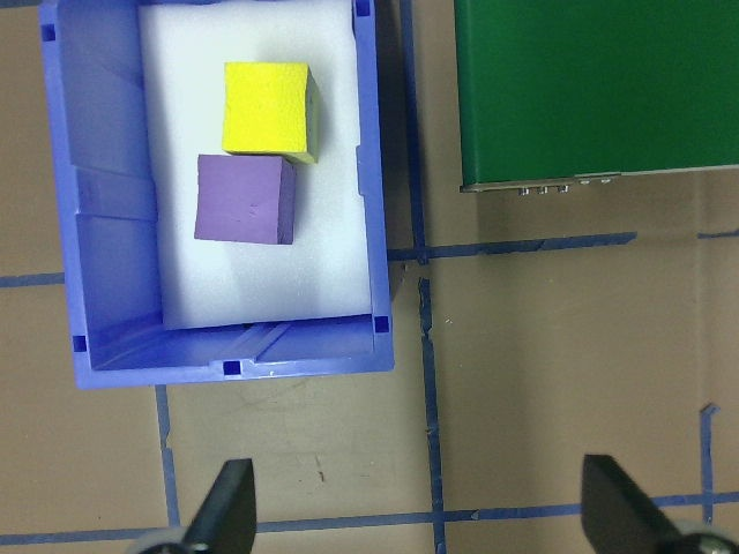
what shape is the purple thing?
it's a chunky block, roughly like a cube.

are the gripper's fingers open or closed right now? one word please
open

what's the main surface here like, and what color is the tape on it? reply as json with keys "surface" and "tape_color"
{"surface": "brown, cardboard-like", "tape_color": "blue"}

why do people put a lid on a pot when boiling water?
a lid traps the heat so the water boils faster.

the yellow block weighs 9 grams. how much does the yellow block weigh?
the yellow block weighs 9 grams.

Given 600 millimetres, is the purple block located at (244,200) nearer the camera than that? Return a boolean.
true

If I'm looking through this camera, how far away is the blue bin located at (105,231), in millimetres?
366 millimetres

